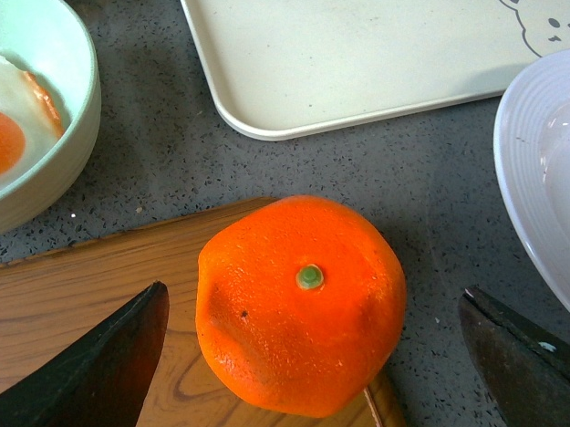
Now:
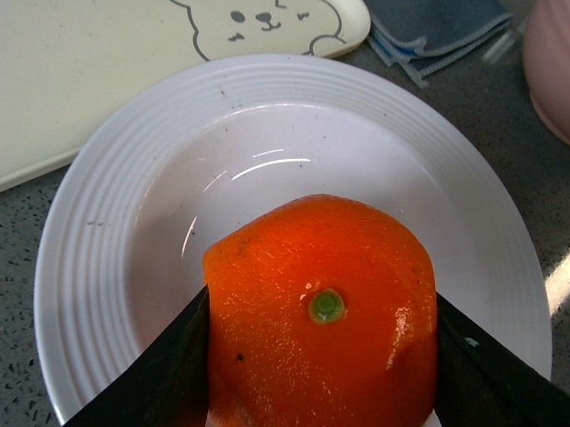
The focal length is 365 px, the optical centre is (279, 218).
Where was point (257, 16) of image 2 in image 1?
[569, 25]
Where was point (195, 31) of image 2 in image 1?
[523, 29]
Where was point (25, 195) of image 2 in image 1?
[423, 119]
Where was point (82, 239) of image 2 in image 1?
[515, 145]
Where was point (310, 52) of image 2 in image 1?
out of view
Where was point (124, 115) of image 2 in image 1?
[529, 73]
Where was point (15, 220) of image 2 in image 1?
[420, 133]
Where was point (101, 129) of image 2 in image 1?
[517, 79]
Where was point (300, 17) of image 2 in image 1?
out of view
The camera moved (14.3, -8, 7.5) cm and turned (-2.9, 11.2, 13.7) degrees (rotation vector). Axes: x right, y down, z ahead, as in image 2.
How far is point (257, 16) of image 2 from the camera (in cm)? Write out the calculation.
Same point in image 1: (569, 25)
Lens distortion: small
Corrected for the turn = (569, 25) rotated by (2.9, -11.2, -13.7) degrees = (425, -27)
Parallax in x = 425 - 257 = 168 px
Pixels from centre = 425 - 279 = 146 px
Depth = (focal length * move right - pixels from centre * move ahead) / parallax = (365 * 14.3 - 146 * 7.5) / 168 = (5219.5 - 1095) / 168 = 4124.5 / 168 = 24.6 cm
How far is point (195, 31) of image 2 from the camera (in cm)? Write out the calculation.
Same point in image 1: (523, 29)
Lens distortion: small
Corrected for the turn = (523, 29) rotated by (2.9, -11.2, -13.7) degrees = (388, -18)
Parallax in x = 388 - 195 = 193 px
Pixels from centre = 388 - 279 = 109 px
Depth = (focal length * move right - pixels from centre * move ahead) / parallax = (365 * 14.3 - 109 * 7.5) / 193 = (5219.5 - 817.5) / 193 = 4402 / 193 = 22.8 cm
